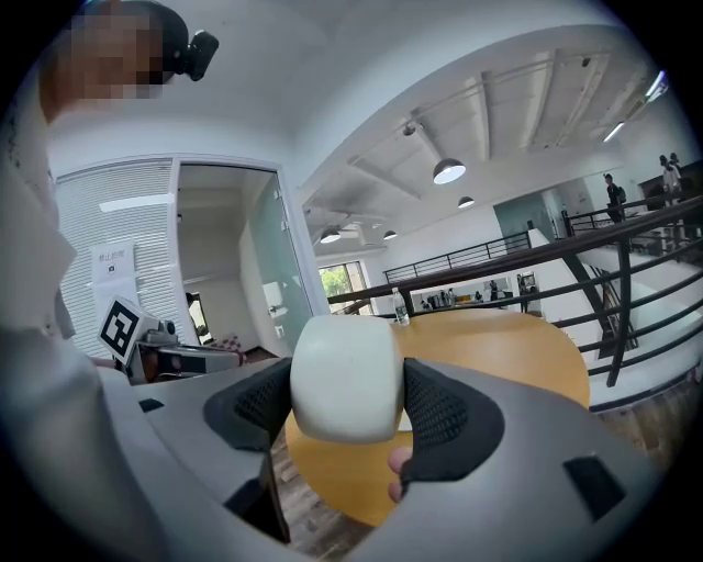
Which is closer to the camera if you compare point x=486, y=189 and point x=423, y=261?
Point x=486, y=189 is closer.
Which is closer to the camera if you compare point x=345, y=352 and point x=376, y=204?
Point x=345, y=352 is closer.
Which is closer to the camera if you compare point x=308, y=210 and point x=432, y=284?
Point x=432, y=284 is closer.
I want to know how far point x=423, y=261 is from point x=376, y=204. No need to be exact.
That's roughly 3.0 m.
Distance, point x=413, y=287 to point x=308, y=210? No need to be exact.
~4.1 m
